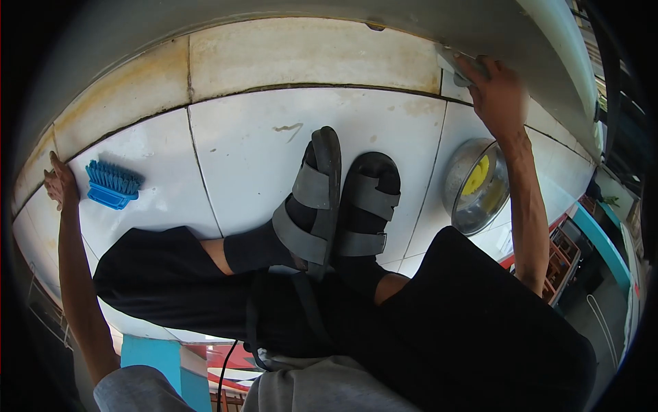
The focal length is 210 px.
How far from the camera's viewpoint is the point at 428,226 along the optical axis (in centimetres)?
47.7

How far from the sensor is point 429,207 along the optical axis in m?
0.43

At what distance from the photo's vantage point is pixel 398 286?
0.841 feet

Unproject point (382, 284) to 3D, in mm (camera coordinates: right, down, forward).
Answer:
(68, 103, 282)

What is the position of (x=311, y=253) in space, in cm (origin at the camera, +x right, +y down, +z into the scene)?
(-3.3, 5.8, 29.2)

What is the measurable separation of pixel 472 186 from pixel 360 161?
26.0 cm

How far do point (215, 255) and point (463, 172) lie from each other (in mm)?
432

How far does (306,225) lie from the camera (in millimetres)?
265

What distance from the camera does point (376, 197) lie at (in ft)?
1.03

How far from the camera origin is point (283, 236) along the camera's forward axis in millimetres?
284

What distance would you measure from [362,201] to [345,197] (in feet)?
0.10

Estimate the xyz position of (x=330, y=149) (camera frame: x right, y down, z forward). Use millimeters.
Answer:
(-5, -62, 206)

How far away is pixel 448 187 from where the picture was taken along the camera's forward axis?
0.35 metres

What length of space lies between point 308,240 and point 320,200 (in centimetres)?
6.9

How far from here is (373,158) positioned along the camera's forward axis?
314mm

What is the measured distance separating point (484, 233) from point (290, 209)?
690 millimetres

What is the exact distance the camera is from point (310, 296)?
30.9cm
